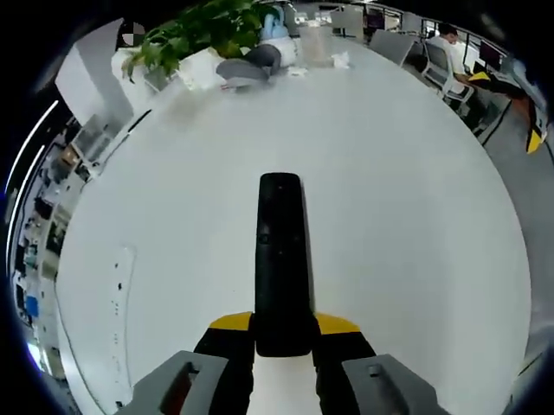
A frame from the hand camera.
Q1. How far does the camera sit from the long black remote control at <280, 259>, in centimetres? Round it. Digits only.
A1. 12

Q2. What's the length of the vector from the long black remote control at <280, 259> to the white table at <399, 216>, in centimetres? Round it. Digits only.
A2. 11

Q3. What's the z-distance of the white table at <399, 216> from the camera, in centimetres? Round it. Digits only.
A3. 15

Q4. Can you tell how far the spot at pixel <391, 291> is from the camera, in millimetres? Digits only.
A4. 120

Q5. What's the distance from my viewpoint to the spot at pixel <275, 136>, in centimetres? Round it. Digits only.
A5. 21

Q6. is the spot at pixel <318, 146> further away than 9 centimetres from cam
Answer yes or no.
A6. Yes.

